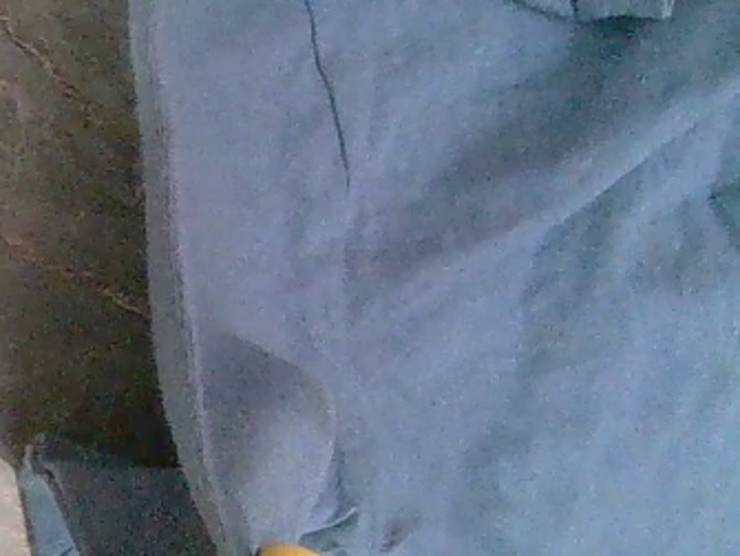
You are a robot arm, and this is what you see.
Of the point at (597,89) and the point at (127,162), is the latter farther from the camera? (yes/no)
no
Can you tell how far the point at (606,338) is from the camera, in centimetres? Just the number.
30.5
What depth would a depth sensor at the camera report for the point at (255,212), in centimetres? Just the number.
21.7
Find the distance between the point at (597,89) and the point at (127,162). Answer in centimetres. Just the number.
15.4
